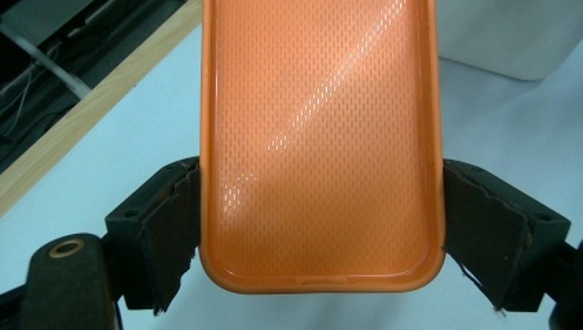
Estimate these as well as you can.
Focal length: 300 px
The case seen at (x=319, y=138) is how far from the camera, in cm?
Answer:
9cm.
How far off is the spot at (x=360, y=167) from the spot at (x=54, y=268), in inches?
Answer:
3in.
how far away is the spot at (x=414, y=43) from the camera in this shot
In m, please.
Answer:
0.09m.
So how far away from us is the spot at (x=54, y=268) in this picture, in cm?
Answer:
5cm.
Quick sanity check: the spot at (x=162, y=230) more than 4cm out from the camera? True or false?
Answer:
True.
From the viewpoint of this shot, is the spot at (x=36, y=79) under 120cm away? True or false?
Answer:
False.
